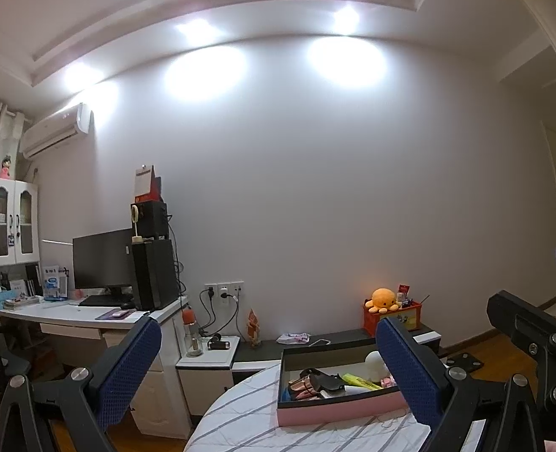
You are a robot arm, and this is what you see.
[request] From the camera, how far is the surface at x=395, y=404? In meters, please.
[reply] around 0.36 metres
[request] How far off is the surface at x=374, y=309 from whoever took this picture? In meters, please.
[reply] around 1.36 metres
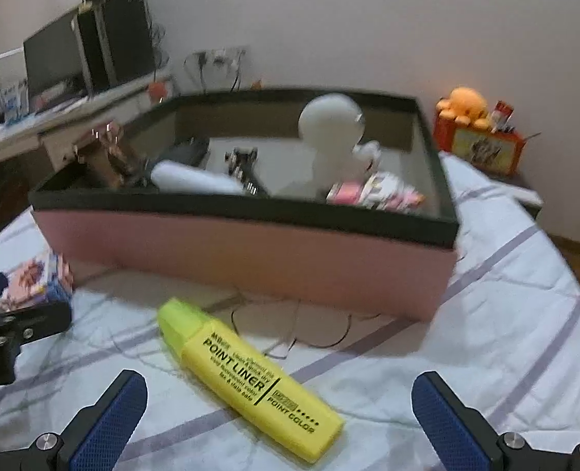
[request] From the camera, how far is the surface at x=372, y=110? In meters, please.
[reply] around 0.30 metres
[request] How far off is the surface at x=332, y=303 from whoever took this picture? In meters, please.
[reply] around 0.15 metres
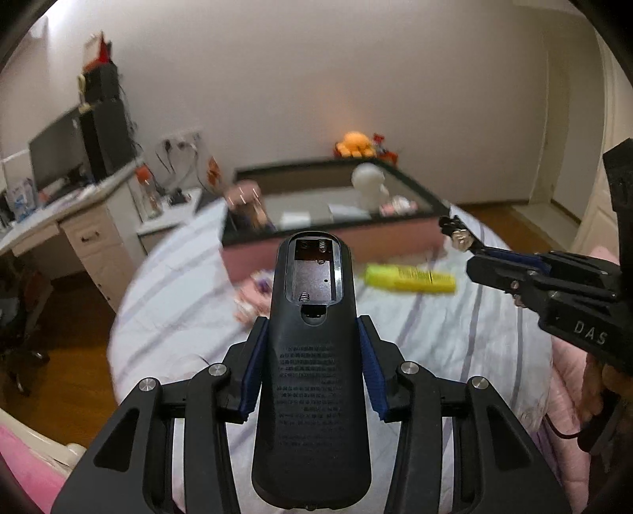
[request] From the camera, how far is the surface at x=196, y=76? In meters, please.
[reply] around 0.88 metres
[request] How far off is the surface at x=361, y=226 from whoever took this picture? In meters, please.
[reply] around 0.26 metres
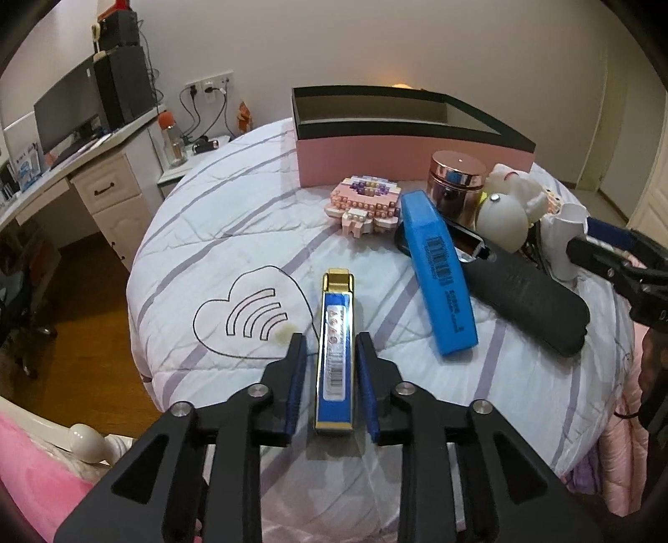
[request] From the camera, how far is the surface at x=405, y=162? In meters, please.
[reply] around 0.21 metres
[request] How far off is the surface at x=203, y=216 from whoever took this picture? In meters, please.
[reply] around 0.19 metres
